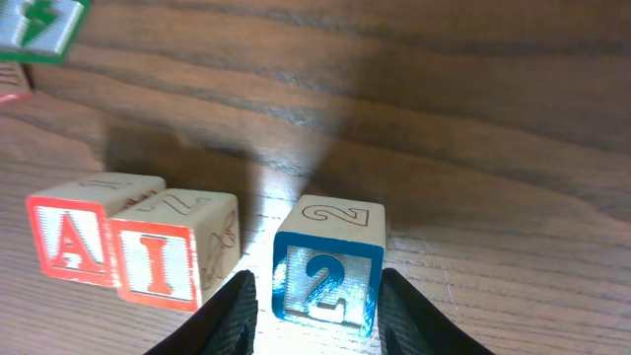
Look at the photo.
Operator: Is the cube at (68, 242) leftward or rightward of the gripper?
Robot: Left.
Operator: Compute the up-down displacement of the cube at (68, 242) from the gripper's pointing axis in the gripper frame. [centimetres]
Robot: 0.9cm up.
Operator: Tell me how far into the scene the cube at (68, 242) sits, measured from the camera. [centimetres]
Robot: 10.3cm.
